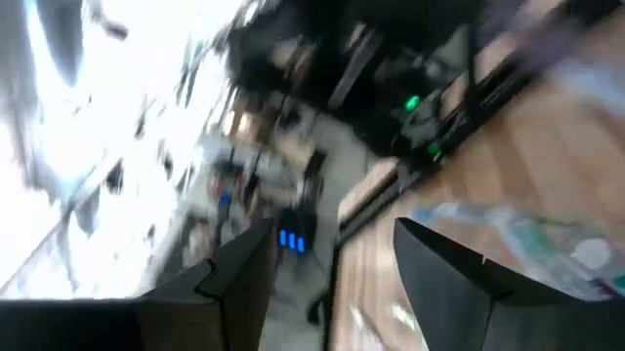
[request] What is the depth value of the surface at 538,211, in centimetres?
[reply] ~38.7 centimetres
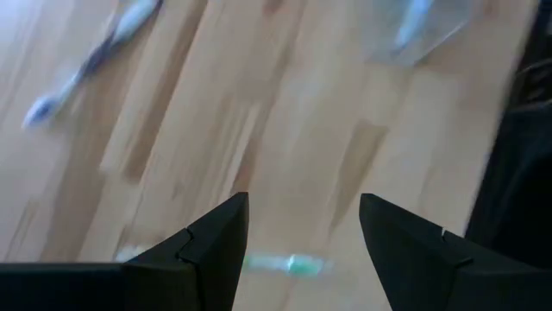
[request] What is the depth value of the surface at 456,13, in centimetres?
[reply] ~28.2 centimetres
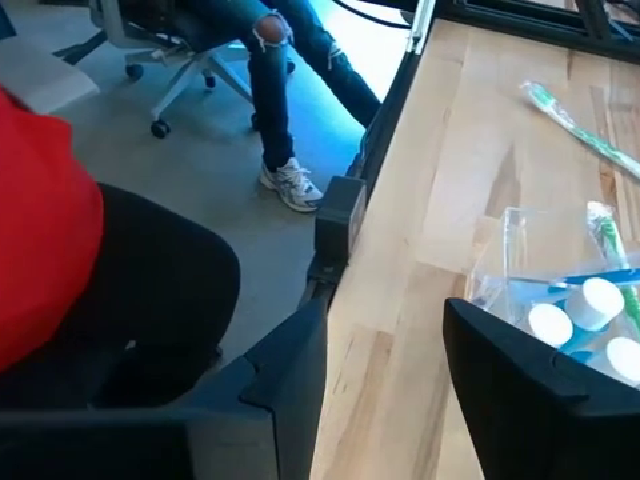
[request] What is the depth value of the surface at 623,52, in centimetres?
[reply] ~54.3 centimetres
